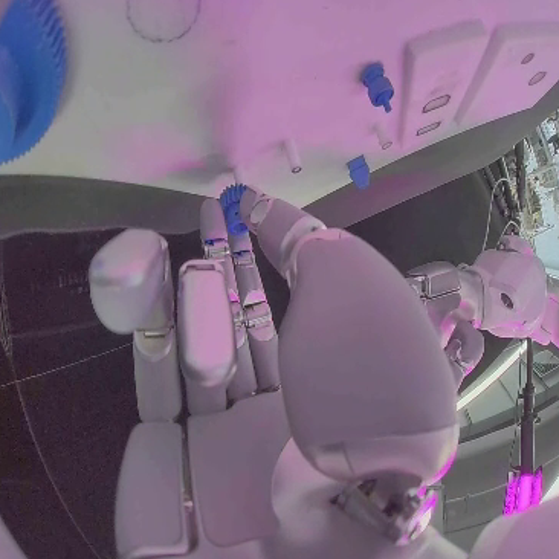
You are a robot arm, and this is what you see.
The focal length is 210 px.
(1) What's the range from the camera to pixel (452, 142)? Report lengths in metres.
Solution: 0.19m
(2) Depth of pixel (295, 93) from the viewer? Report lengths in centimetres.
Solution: 9cm
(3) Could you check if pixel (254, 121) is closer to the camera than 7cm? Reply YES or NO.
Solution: NO
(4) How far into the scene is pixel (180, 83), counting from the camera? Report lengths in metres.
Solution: 0.06m
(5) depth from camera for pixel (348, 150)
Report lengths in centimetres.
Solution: 17cm
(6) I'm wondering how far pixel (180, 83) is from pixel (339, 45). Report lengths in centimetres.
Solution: 7cm
